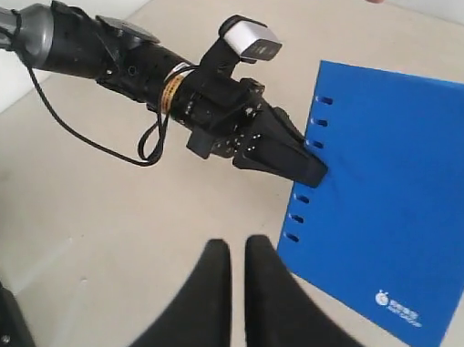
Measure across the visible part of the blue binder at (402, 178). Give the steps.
Real size ≈ 17.2 cm
Endpoints: (370, 319), (426, 78)
Apparent size = √((426 - 370)² + (319 - 78)²) = 247 px
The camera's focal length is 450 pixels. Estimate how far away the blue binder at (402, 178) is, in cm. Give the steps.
Distance = focal length · real size / apparent size = 450 · 17.2 / 247 = 31.3 cm
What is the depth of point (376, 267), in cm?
31.7
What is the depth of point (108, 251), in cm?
58.8
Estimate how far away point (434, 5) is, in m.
0.632
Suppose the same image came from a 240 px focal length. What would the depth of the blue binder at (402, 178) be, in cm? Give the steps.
Distance = focal length · real size / apparent size = 240 · 17.2 / 247 = 16.7 cm
